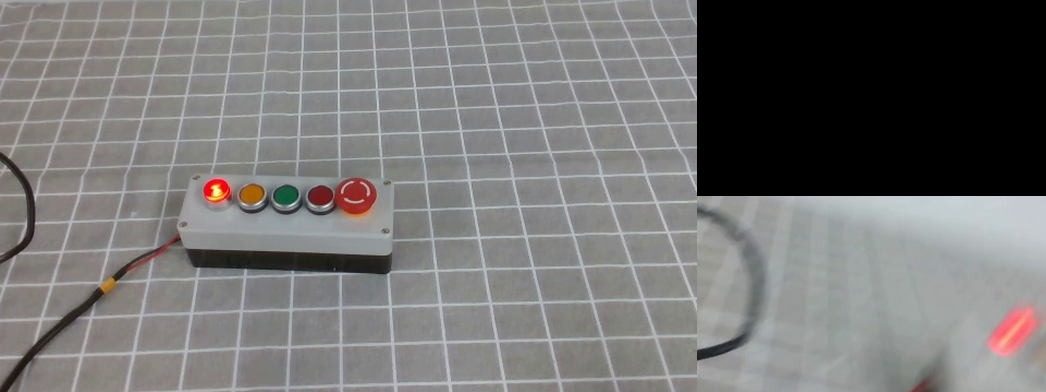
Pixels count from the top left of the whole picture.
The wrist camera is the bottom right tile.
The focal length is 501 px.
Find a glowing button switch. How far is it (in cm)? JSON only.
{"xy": [1012, 332], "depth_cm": 35.6}
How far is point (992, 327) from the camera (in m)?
0.391
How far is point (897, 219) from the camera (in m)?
0.743
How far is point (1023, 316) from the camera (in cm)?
36.3
